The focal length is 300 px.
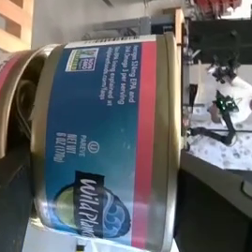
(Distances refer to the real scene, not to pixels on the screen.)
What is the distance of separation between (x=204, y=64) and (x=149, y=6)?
1668 millimetres

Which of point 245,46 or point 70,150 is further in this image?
point 245,46

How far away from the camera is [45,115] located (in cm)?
9.4

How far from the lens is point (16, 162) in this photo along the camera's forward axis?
0.084 meters

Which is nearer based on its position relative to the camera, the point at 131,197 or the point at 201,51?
the point at 131,197

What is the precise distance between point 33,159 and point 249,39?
3795 millimetres

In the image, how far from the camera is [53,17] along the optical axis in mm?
2195

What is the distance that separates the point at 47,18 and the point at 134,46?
221.2 centimetres

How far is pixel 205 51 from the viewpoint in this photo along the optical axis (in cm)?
323.3

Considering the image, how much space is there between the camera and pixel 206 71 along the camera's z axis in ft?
10.534

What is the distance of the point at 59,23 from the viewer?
2.274m

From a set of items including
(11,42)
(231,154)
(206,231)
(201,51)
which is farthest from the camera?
(231,154)

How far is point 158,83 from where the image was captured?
0.093 meters

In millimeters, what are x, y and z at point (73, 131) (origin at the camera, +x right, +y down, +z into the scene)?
(-16, 2, 93)

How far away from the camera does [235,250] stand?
7.0 cm

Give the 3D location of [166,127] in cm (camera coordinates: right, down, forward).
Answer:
(1.1, 0.0, 9.1)

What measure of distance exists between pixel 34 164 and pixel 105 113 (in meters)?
0.028
